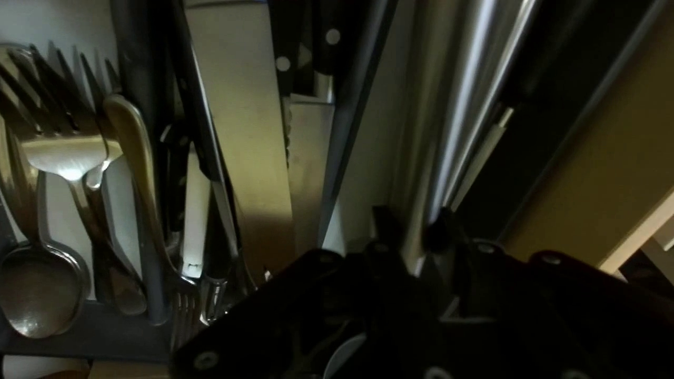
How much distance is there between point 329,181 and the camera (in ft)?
0.805

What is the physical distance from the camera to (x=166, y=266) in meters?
0.276

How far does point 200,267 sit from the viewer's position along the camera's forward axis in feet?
0.915

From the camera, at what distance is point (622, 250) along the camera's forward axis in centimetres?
17.8

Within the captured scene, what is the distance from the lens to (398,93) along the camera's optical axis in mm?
214

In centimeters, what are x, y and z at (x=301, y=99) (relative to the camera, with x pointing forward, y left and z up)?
(20.3, 1.9, 4.8)

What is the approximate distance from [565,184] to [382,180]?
0.103 metres

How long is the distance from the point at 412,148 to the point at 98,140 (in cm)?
17.8

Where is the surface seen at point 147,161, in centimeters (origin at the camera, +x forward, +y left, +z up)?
(22.4, 11.0, 1.7)

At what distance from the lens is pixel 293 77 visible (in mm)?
200

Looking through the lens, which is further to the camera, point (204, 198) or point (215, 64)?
point (204, 198)

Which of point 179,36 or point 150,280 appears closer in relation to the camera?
point 179,36

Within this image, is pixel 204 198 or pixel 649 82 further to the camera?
pixel 204 198

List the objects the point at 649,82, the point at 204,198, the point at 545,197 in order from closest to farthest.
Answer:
the point at 649,82 < the point at 545,197 < the point at 204,198

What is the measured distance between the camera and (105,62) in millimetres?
203

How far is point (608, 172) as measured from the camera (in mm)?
186

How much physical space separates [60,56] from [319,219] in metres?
0.170

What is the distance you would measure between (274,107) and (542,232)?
166 mm

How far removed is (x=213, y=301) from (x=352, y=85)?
0.202 metres

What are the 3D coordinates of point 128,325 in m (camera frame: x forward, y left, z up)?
(0.314, 0.170, -0.109)

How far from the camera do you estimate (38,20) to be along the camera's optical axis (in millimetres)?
193

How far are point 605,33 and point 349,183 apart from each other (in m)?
0.152

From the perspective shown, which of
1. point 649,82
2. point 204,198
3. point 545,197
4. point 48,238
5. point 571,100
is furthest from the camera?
point 48,238
